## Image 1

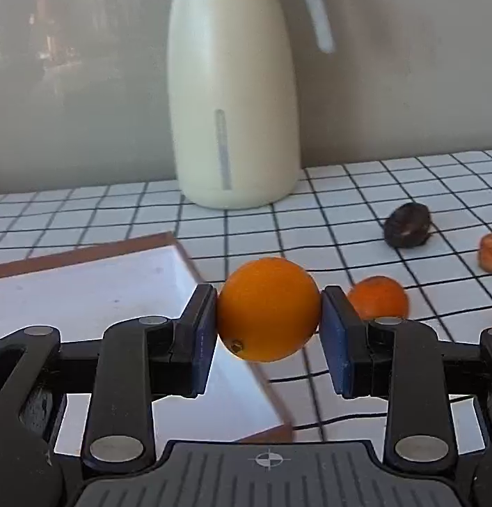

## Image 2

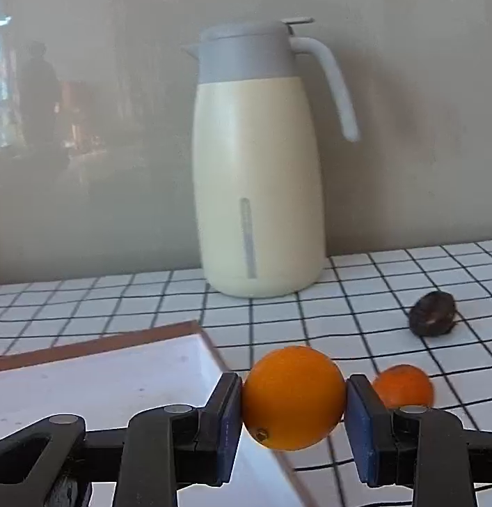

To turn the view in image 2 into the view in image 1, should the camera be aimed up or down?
down
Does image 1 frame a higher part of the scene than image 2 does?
no
